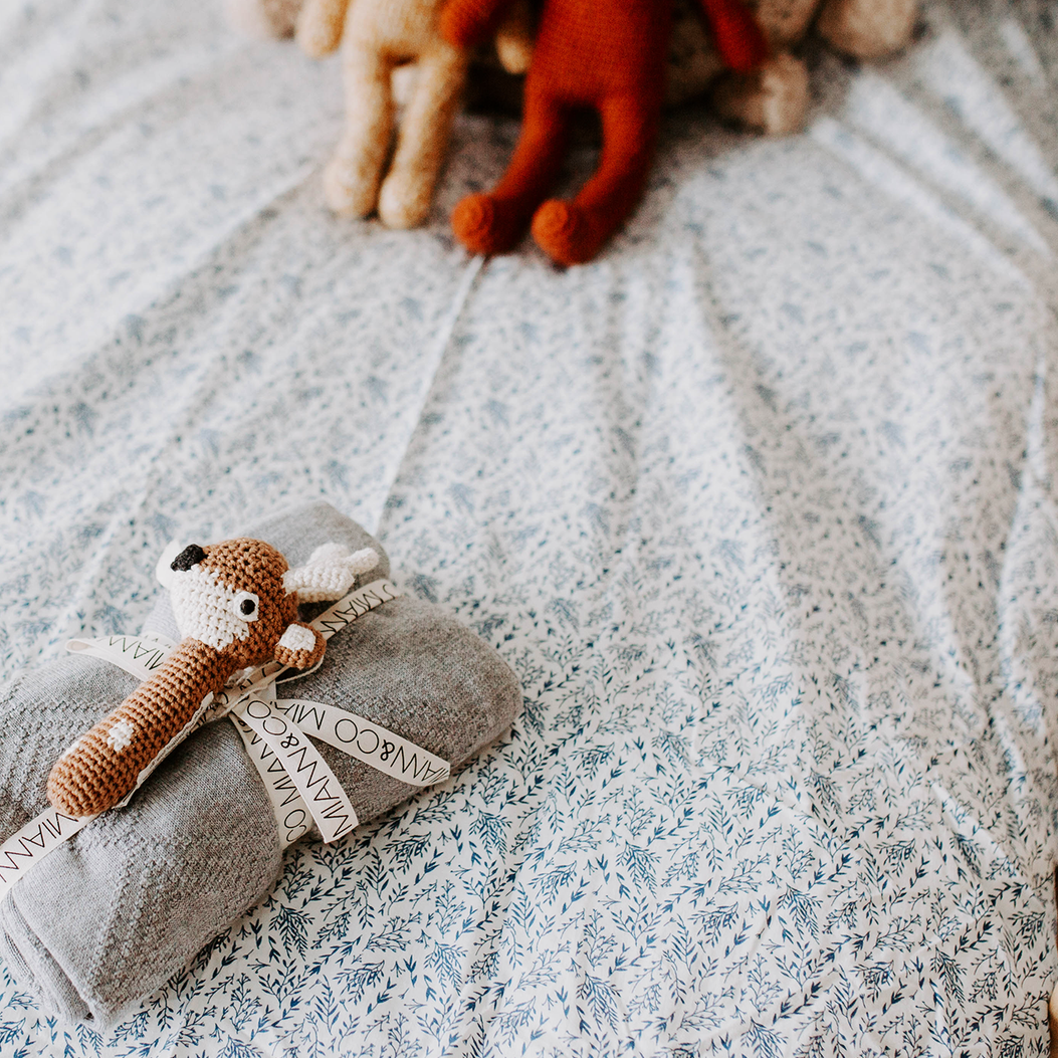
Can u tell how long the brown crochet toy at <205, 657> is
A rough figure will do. Estimated 138 mm.
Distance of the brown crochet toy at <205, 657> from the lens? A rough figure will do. The depth is 640 mm.
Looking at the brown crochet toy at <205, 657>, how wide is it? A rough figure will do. Probably around 48 mm.
